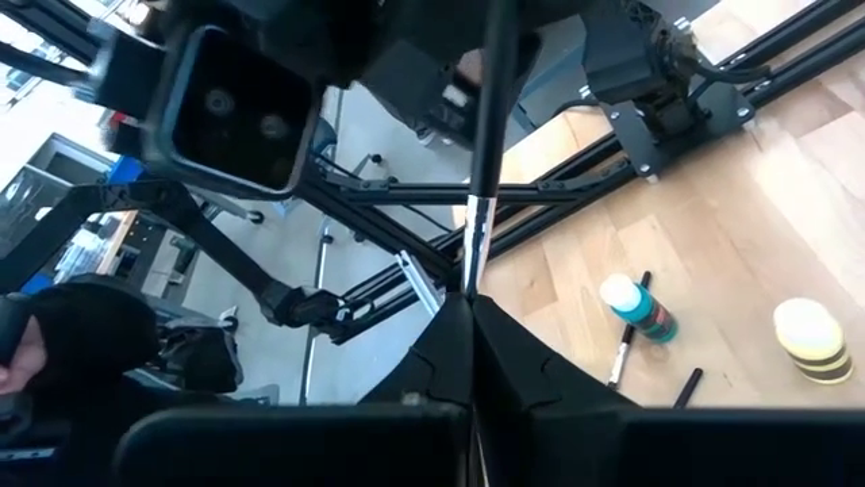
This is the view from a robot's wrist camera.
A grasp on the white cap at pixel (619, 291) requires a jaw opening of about 3.2cm.
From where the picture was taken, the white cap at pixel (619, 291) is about 37.7cm away.
